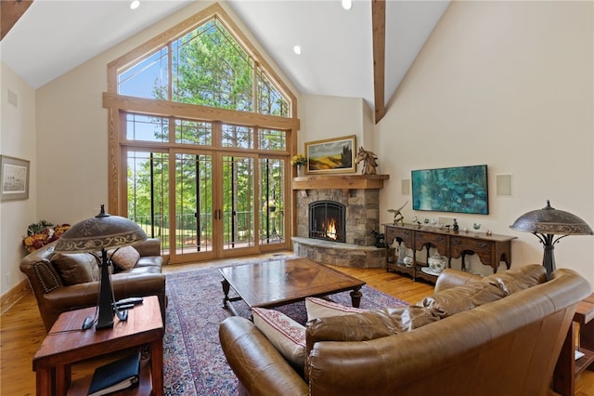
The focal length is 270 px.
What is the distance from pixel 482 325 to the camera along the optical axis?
99 centimetres

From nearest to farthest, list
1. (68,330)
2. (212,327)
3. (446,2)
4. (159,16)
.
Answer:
1. (68,330)
2. (212,327)
3. (446,2)
4. (159,16)

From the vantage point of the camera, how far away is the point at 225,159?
555cm

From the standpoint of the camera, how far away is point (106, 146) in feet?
15.0

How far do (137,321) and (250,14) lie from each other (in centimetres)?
560

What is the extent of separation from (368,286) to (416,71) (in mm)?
3590

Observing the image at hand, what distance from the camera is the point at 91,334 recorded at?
156 cm

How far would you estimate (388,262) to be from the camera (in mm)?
4617

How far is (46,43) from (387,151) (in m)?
5.24

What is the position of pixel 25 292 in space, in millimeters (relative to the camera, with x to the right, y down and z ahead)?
(-3618, 1256, 3602)

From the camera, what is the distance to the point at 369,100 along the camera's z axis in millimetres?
5066

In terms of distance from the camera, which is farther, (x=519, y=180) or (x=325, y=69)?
(x=325, y=69)

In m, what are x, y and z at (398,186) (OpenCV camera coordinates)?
(1.84, -0.21, 4.90)

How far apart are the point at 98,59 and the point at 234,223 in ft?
12.0

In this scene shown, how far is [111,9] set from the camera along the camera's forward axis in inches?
144

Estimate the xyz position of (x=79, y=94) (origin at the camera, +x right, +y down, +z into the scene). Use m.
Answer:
(-3.53, -1.68, 4.38)

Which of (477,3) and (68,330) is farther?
(477,3)

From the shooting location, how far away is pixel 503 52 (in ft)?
11.5

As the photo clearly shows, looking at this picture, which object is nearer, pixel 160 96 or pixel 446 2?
pixel 446 2

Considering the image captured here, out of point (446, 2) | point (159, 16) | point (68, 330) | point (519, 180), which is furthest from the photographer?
point (159, 16)

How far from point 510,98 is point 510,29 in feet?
2.86

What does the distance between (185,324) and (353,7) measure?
4578 mm

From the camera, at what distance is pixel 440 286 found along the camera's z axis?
236 centimetres
